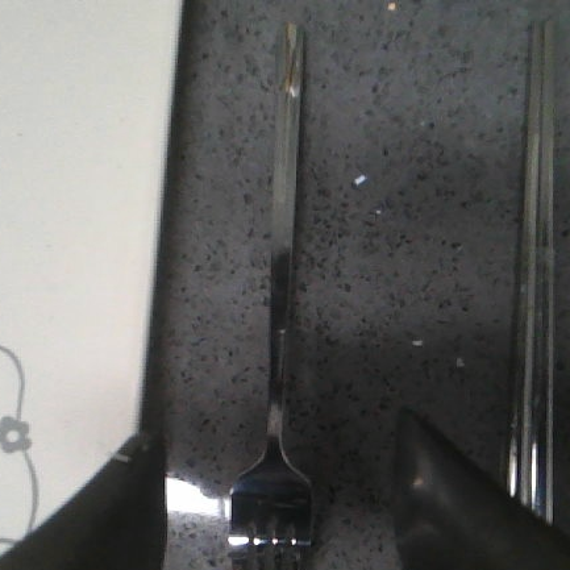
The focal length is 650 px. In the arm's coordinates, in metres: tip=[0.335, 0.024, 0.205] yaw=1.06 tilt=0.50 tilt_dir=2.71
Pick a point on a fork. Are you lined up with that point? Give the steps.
Fork: at (270, 527)
Where the gripper would land: (298, 442)
Gap right in the picture ~ -0.008 m
Gap up in the picture ~ -0.024 m
Picture right, in the arm's axes = (cos(yaw), sin(yaw)) = (cos(1.06), sin(1.06)) = (0.489, 0.872)
Picture up, in the arm's axes = (-sin(yaw), cos(yaw)) = (-0.872, 0.489)
Move = gap right * picture right + gap up * picture up = -0.008 * (0.489, 0.872) + (-0.024) * (-0.872, 0.489) = (0.017, -0.019) m
New position = tip + move = (0.335, 0.024) + (0.017, -0.019) = (0.352, 0.005) m
Length of the move = sqrt(0.017**2 + (-0.019)**2) = 0.025 m
Lined up (within 0.02 m)? 0.025 >= 0.02, so no
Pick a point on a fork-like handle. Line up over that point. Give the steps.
Fork-like handle: at (291, 55)
Where the gripper would land: (298, 442)
Gap right in the picture ~ 0.002 m
Gap up in the picture ~ 0.124 m
Picture right, in the arm's axes = (cos(yaw), sin(yaw)) = (cos(1.06), sin(1.06)) = (0.489, 0.872)
Picture up, in the arm's axes = (-sin(yaw), cos(yaw)) = (-0.872, 0.489)
Move = gap right * picture right + gap up * picture up = 0.002 * (0.489, 0.872) + 0.124 * (-0.872, 0.489) = (-0.107, 0.062) m
New position = tip + move = (0.335, 0.024) + (-0.107, 0.062) = (0.228, 0.086) m
Length of the move = sqrt((-0.107)**2 + 0.062**2) = 0.124 m
Already lined up (within 0.02 m)? 0.124 >= 0.02, so no
